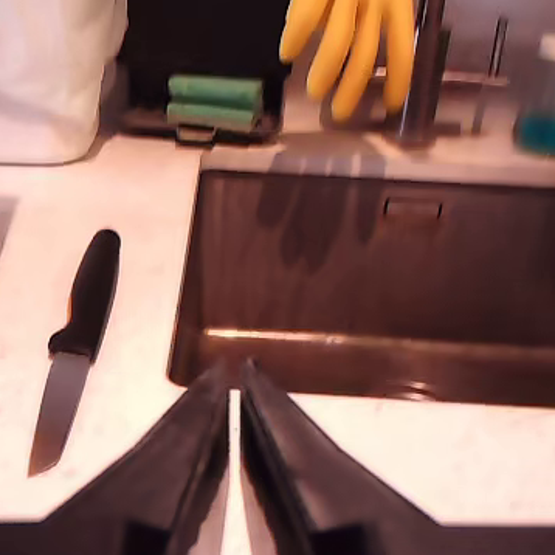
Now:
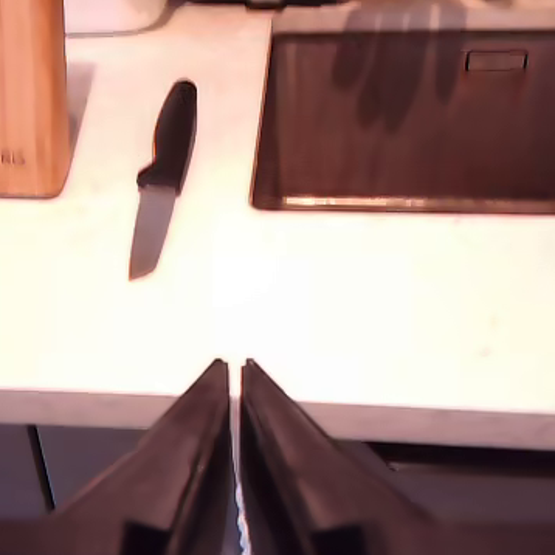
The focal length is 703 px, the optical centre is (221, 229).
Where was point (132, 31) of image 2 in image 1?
[59, 163]
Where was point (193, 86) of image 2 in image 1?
[116, 234]
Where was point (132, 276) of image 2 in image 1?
[32, 471]
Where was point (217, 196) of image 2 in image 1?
[134, 365]
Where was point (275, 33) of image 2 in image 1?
[203, 169]
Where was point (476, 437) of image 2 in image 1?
out of view
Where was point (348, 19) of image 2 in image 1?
[273, 160]
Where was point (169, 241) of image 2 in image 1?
[79, 422]
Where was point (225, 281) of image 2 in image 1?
hidden
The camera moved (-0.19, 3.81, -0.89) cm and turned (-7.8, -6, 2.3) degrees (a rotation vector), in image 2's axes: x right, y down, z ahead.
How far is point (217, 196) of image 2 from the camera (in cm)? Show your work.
In image 1: (134, 365)
Lens distortion: small
Without the rotation = (134, 365) rotated by (7.8, 6, -2.3) degrees = (212, 269)
Shift in y = 269 - 196 = 73 px
Pixels from centre = 269 - 229 = 40 px
Depth = (focal length * move down - pixels from centre * move ahead) / shift = (703 * 3.81 - 40 * (-0.89)) / 73 = (2678.43 - (-35.6)) / 73 = 2714.03 / 73 = 37.2 cm
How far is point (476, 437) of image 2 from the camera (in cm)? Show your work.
In image 1: out of view, so can't triangulate
Depth ~ 23.8 cm
